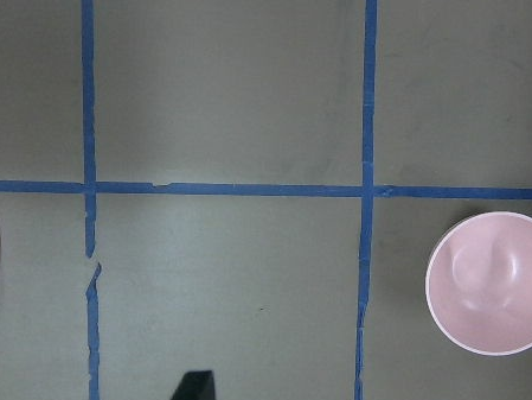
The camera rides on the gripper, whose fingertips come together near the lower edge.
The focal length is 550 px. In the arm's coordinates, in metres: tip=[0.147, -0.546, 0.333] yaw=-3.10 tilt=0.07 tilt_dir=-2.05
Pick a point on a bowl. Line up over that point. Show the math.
Bowl: pixel (499, 281)
Where the gripper would land: (343, 231)
Offset right in the picture ≈ 0.140 m
Offset up in the picture ≈ -0.049 m
Picture right, in the arm's axes = (cos(yaw), sin(yaw)) = (cos(-3.10), sin(-3.10)) = (-0.999, -0.042)
Picture up, in the arm's axes = (-sin(yaw), cos(yaw)) = (0.042, -0.999)
Move = offset right * picture right + offset up * picture up = 0.140 * (-0.999, -0.042) + (-0.049) * (0.042, -0.999) = (-0.142, 0.043) m
Target = tip + move = (0.147, -0.546) + (-0.142, 0.043) = (0.005, -0.503) m
Length of the move = sqrt((-0.142)^2 + 0.043^2) = 0.148 m
Already lined up (within 0.02 m)? 0.148 >= 0.02, so no
